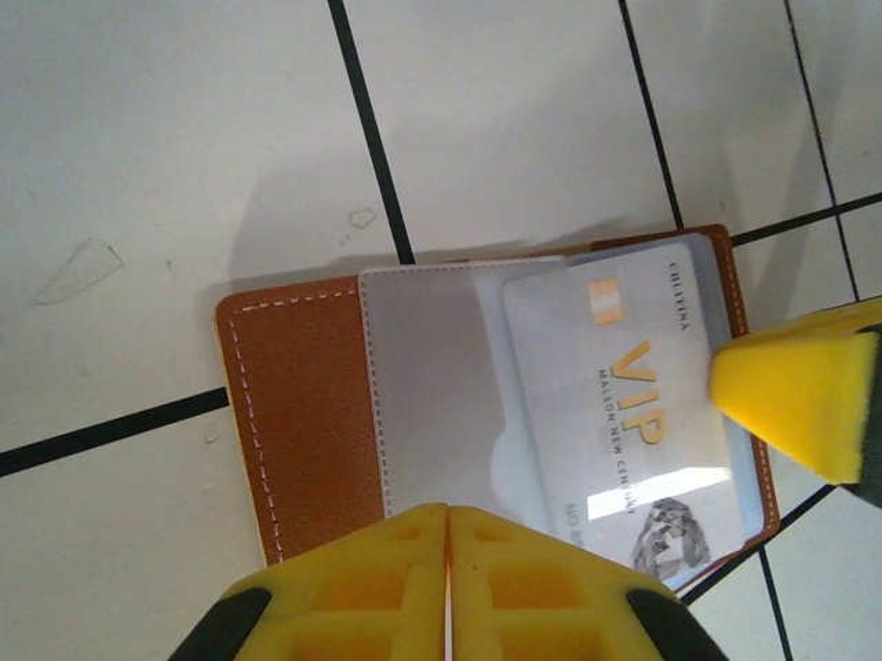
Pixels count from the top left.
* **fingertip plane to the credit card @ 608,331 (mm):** 56
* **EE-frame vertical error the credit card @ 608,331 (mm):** up 11
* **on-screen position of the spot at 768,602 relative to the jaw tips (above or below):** below
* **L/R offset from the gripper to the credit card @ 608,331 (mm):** right 42
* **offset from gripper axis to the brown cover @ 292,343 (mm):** left 32, up 21
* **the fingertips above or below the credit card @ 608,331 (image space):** below
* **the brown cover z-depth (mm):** 112
